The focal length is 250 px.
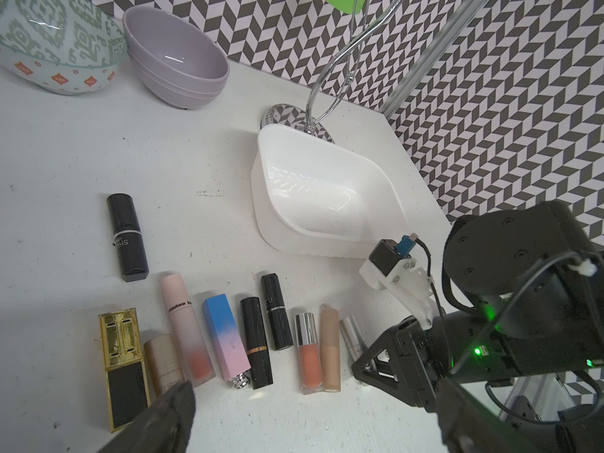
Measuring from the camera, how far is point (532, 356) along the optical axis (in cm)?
17.9

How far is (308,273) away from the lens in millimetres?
339

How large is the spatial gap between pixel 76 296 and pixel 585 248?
35.5 centimetres

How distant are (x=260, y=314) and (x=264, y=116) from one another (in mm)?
331

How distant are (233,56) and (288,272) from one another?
1.450 ft

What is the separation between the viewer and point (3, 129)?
24.1 centimetres

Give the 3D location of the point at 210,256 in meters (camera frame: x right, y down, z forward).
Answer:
(-0.100, 0.033, 0.279)

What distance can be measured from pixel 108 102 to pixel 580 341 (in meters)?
0.49

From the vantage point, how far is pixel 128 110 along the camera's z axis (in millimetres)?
323

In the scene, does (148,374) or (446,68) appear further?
(446,68)

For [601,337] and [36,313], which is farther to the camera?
[36,313]

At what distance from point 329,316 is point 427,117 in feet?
2.31

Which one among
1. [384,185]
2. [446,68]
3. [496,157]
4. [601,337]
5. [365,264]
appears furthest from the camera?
[446,68]

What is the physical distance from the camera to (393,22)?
2.057 feet

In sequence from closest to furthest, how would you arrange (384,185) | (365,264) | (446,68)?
(365,264) < (384,185) < (446,68)

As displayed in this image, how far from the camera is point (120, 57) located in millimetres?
289

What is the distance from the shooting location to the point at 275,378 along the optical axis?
24.8 cm

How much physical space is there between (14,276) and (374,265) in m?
0.30

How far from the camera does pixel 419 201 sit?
0.65 meters

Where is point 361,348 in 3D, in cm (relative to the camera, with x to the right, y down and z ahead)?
(7.2, 13.9, 29.8)

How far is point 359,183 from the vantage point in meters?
0.46

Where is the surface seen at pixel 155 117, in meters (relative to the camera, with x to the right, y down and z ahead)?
(-0.190, -0.130, 0.339)

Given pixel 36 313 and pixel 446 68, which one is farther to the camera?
pixel 446 68
